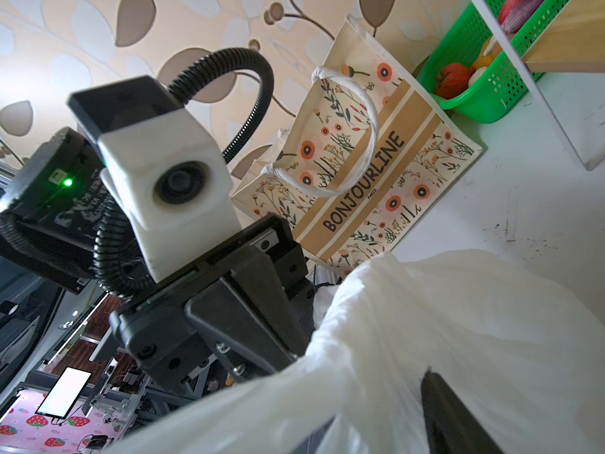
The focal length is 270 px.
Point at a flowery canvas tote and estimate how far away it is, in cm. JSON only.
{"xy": [350, 225], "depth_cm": 53.3}
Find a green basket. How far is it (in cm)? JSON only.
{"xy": [484, 103], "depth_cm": 45.1}
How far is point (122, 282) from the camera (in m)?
0.137
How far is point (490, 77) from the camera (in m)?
0.421
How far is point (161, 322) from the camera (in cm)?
12.7
